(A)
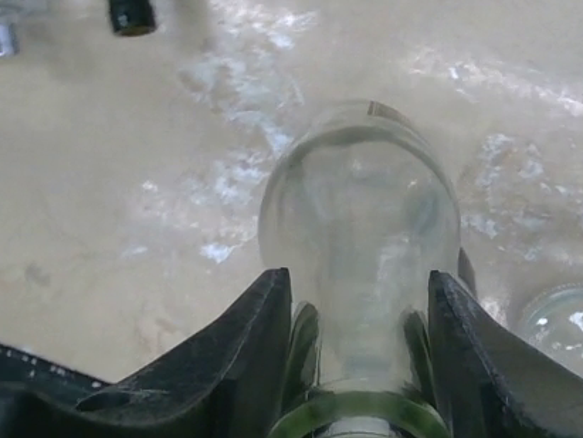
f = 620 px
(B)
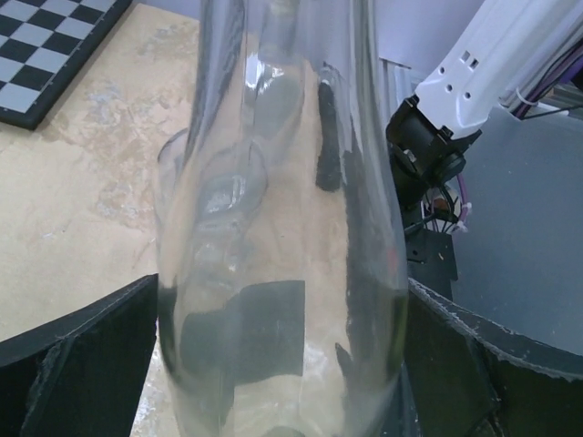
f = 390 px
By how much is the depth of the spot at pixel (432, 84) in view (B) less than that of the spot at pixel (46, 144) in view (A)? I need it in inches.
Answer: 5.2
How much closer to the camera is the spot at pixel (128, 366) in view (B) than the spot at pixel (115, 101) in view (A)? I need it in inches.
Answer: 14.9
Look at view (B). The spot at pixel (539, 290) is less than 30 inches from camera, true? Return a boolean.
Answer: true
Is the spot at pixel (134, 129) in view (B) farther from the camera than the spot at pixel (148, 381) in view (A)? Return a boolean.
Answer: true
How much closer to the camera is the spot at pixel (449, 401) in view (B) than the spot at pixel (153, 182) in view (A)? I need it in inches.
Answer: 15.8
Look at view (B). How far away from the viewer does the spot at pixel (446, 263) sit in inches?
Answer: 18.6
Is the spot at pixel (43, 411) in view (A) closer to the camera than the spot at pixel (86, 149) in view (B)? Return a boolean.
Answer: true
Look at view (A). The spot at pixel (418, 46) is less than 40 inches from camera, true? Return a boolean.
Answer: true
